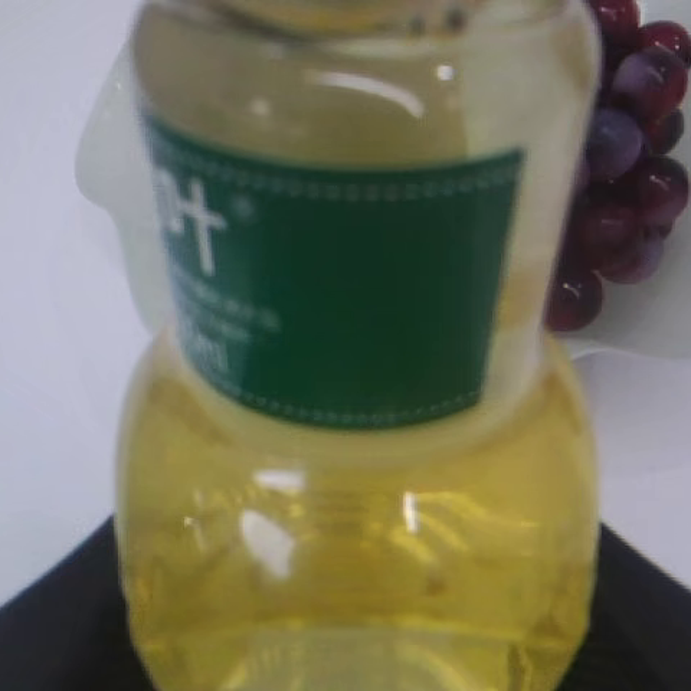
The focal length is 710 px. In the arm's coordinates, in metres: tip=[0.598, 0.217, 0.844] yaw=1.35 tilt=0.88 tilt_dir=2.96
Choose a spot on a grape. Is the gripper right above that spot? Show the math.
Grape: pixel (651, 78)
Where the gripper would land: (362, 596)
Gap right in the picture ≈ 0.075 m
Gap up in the picture ≈ 0.112 m
Picture right, in the arm's axes = (cos(yaw), sin(yaw)) = (cos(1.35), sin(1.35)) = (0.219, 0.976)
Picture up, in the arm's axes = (-sin(yaw), cos(yaw)) = (-0.976, 0.219)
Move = gap right × picture right + gap up × picture up = 0.075 × (0.219, 0.976) + 0.112 × (-0.976, 0.219) = (-0.093, 0.098) m
New position = tip + move = (0.598, 0.217) + (-0.093, 0.098) = (0.505, 0.315) m
Length of the move = √((-0.093)² + 0.098²) = 0.135 m
Lined up (within 0.02 m)? 0.135 ≥ 0.02, so no
